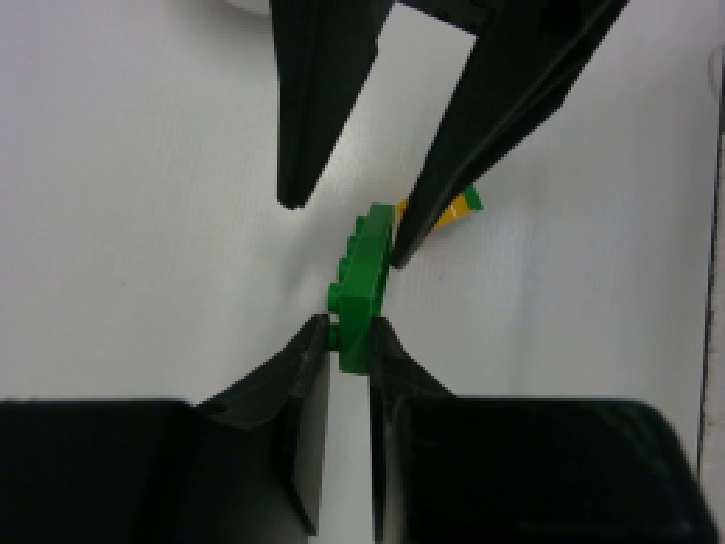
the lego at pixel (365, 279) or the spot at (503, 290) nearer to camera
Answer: The lego at pixel (365, 279)
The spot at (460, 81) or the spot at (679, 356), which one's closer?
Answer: The spot at (460, 81)
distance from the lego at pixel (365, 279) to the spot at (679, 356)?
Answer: 40.6 cm
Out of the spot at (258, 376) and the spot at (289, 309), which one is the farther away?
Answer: The spot at (289, 309)
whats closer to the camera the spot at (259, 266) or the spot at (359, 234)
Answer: The spot at (359, 234)
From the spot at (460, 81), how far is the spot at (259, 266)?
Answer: 27.7 cm
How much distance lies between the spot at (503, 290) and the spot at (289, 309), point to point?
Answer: 18.4 cm
